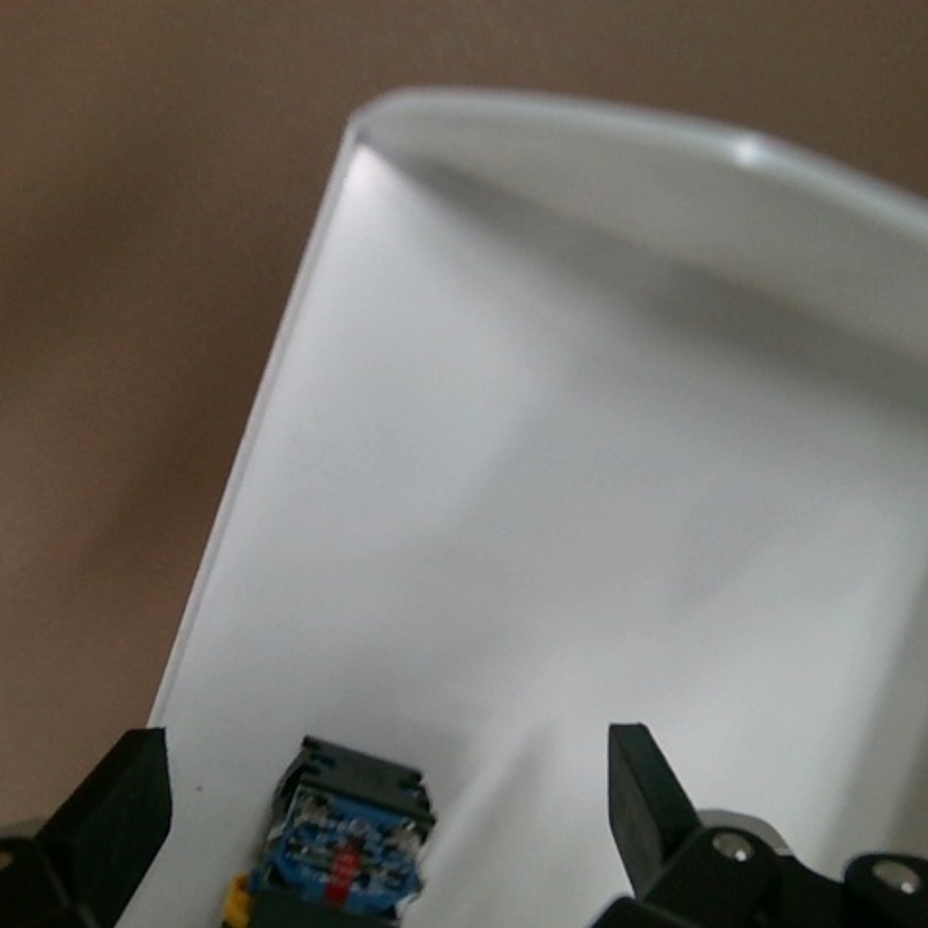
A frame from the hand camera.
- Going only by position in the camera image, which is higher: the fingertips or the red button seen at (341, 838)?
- the fingertips
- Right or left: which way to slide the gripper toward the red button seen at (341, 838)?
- left
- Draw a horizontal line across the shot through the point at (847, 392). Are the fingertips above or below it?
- below
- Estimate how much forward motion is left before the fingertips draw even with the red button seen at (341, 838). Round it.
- 1 cm
